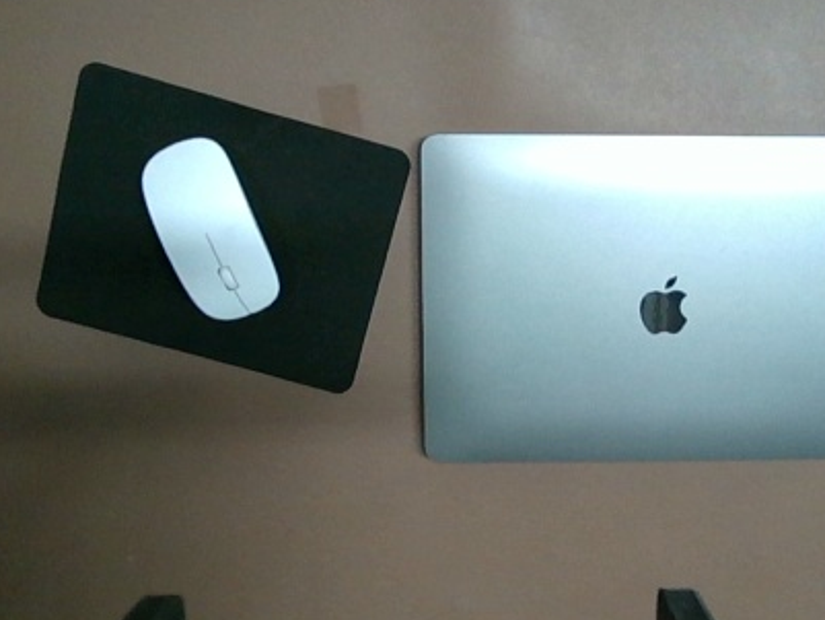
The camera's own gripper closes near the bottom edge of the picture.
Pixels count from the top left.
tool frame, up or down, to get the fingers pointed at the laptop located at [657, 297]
up

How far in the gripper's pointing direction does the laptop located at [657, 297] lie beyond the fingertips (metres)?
0.347

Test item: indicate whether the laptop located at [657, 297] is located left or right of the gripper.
right

